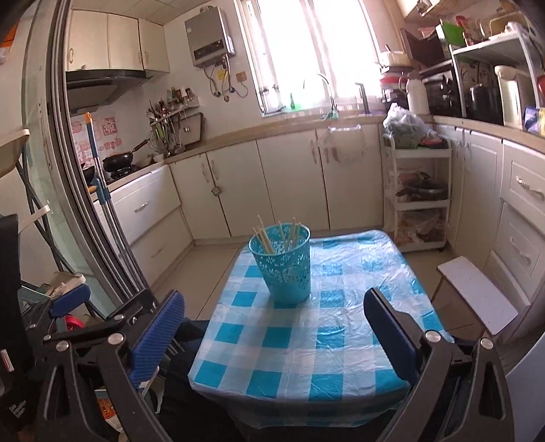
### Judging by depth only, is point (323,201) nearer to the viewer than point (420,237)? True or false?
false

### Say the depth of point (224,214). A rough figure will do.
around 5 feet

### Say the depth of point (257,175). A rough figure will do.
around 5 feet

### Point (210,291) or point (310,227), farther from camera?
point (310,227)

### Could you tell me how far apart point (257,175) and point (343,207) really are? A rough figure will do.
around 2 feet

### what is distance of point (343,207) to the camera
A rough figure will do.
around 4 feet

